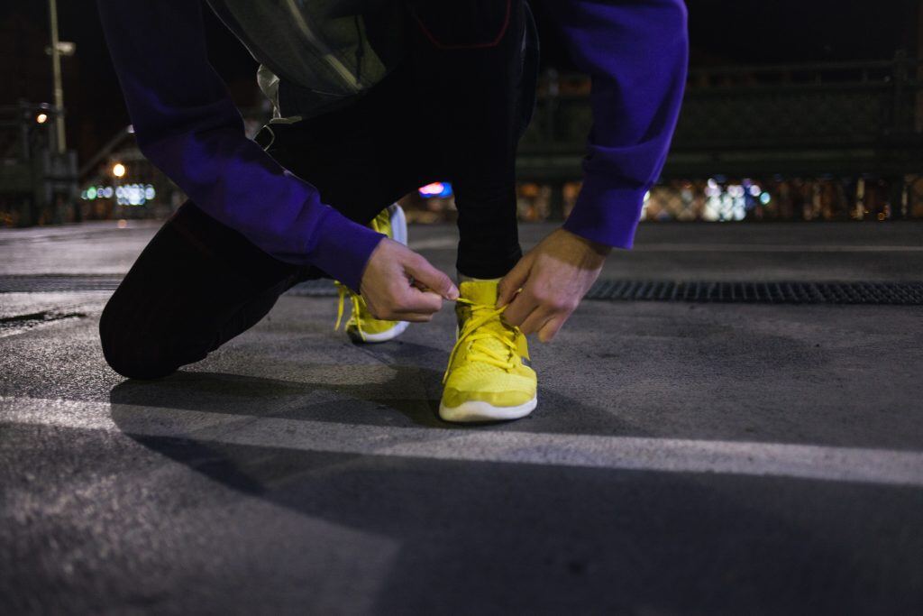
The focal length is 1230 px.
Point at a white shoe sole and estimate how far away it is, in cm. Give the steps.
Location: (485, 411)
Opposite edges: (439, 414), (534, 408)
Span in the image = √((534 - 439)² + (414 - 408)²) = 95 px
Real span ≈ 10.1 cm
Distance from the camera = focal length · real span / span in the image = 1230 · 10.1 / 95 = 130.8 cm
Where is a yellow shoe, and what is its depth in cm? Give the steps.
Location: (486, 362)
Opposite edges: (479, 280), (491, 419)
Span in the image = √((491 - 479)² + (419 - 280)²) = 140 px
Real span ≈ 15.2 cm
Distance from the camera = focal length · real span / span in the image = 1230 · 15.2 / 140 = 133.5 cm
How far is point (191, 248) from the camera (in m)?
1.455
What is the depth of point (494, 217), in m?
1.410
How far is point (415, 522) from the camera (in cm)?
104.5
